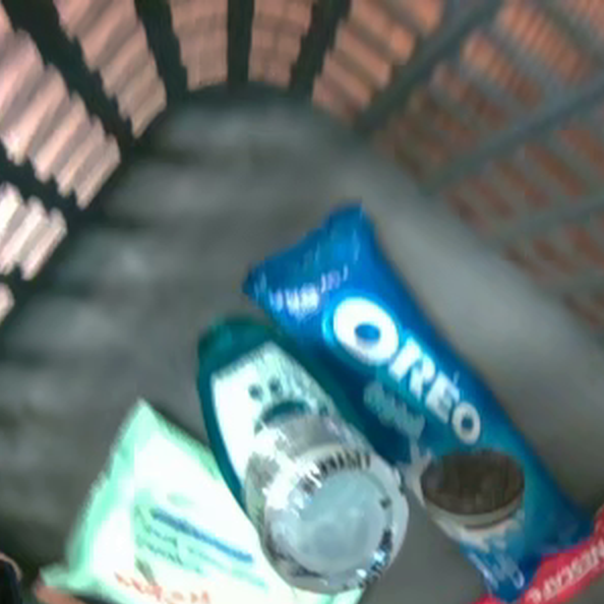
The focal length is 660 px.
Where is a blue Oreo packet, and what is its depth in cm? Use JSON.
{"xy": [326, 287], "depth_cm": 27.6}
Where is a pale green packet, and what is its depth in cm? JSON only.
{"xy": [163, 550], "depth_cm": 27.3}
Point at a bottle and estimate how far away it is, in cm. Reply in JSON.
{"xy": [314, 485], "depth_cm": 13.3}
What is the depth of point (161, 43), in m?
0.219
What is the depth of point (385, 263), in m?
0.286
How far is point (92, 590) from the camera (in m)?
0.271
